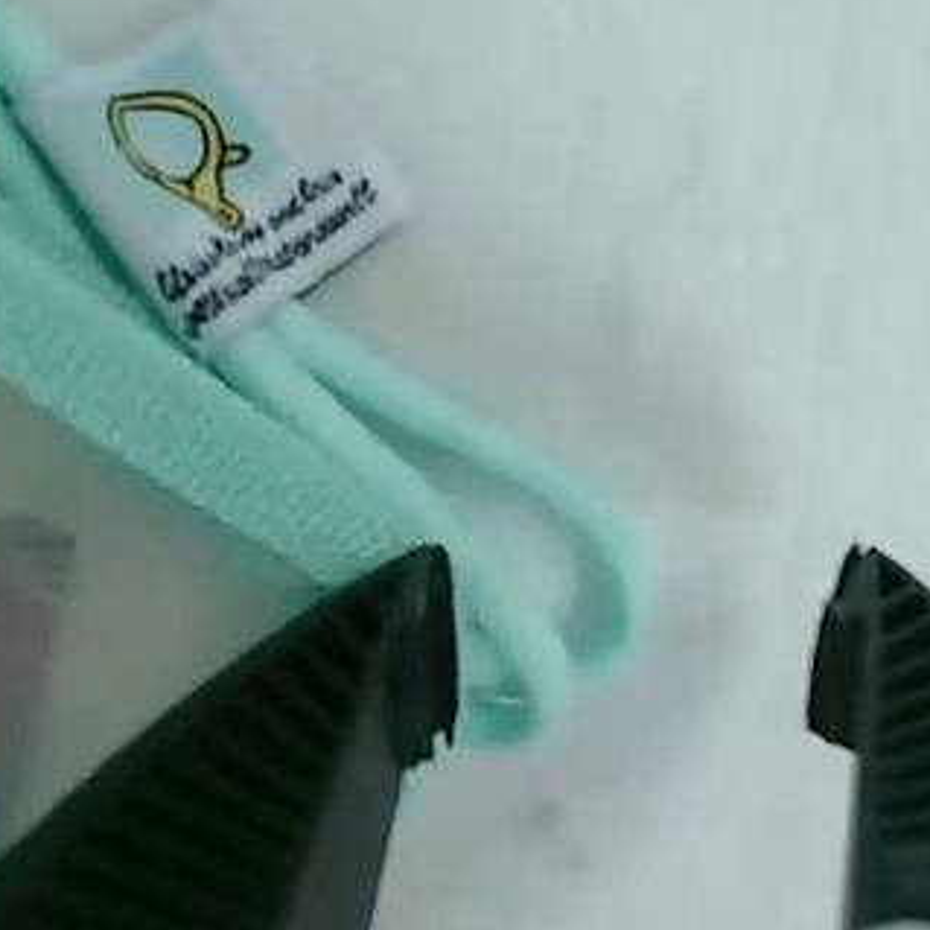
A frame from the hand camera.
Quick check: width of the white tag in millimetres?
about 27mm
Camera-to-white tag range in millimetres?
about 138mm
